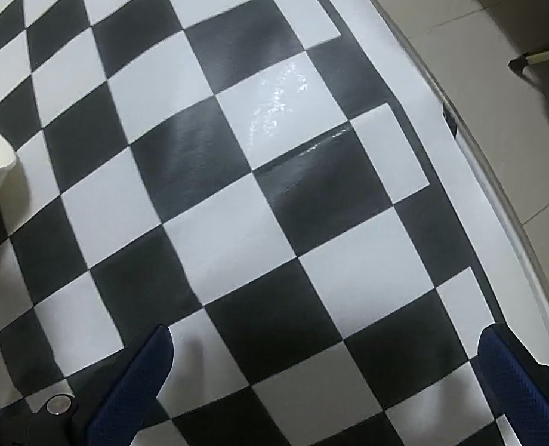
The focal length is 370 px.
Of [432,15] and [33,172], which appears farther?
[432,15]

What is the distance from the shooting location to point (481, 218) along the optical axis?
14.2 centimetres

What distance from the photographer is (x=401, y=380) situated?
0.469 feet

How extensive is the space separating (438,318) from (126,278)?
0.449 ft

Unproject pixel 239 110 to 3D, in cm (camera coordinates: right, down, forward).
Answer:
(-1.6, -4.8, 15.2)

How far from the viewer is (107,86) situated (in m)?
0.159

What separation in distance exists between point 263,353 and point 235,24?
0.147 m

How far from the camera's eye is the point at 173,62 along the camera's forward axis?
0.156 meters

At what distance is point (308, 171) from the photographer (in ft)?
0.489

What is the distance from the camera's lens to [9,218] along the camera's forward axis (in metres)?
0.162

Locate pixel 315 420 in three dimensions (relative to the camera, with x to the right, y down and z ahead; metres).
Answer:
(0.016, 0.087, 0.146)

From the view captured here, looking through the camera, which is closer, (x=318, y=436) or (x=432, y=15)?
(x=318, y=436)

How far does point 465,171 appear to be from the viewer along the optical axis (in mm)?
143

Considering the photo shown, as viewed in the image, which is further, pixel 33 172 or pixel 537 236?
pixel 537 236

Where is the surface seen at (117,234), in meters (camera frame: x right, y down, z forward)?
(-0.071, 0.005, 0.156)

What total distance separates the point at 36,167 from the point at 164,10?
0.336ft

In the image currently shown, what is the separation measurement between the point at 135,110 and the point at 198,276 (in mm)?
81

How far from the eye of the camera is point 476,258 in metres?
0.141

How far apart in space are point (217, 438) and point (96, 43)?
0.203 meters

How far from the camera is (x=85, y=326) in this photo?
156mm

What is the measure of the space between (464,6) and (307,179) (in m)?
1.117
